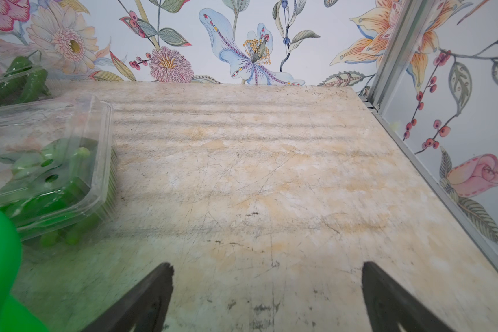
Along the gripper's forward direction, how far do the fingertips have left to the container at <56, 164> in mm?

86 mm

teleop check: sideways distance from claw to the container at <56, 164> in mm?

left 183 mm

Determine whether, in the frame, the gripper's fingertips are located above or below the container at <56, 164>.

below

